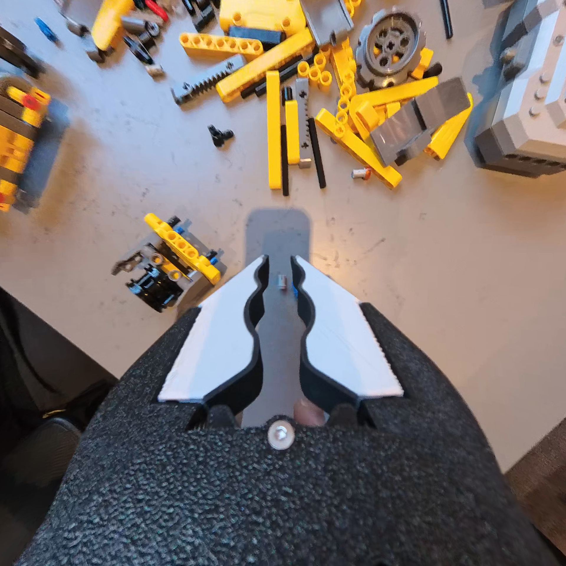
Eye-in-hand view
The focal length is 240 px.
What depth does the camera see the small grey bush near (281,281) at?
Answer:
173 mm
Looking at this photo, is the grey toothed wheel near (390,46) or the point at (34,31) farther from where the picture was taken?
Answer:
The point at (34,31)
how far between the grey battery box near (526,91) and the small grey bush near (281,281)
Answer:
171 mm
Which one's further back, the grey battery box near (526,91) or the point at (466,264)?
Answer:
The point at (466,264)
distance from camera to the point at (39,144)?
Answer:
179 mm
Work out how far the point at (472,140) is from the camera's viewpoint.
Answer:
160 mm
